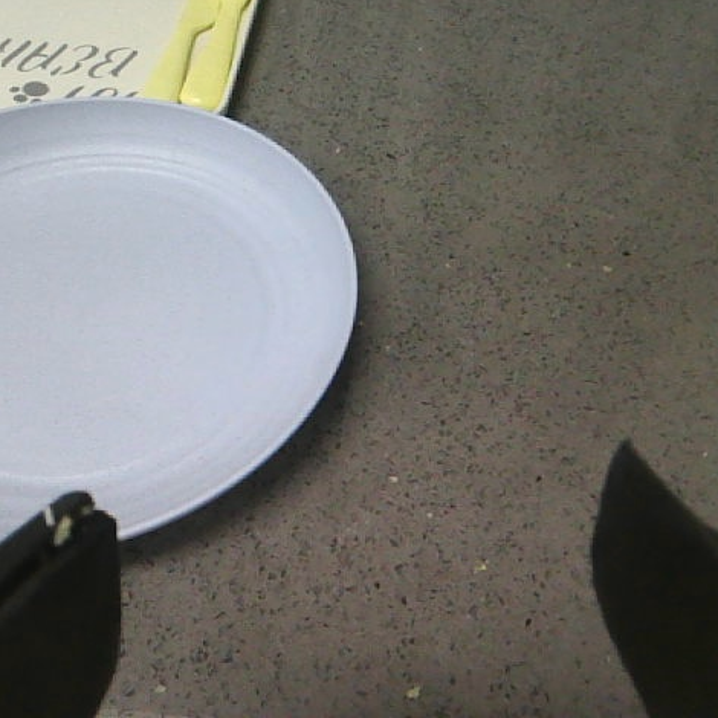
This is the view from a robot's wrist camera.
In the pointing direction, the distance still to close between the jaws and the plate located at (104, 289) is 0.216 m.
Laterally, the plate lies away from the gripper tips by 0.105 m to the left.
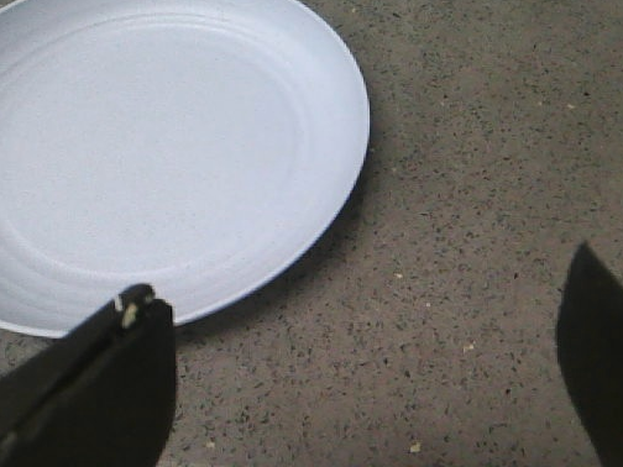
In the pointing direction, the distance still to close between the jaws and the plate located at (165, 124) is 0.215 m.
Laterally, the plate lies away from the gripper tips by 0.104 m to the left.
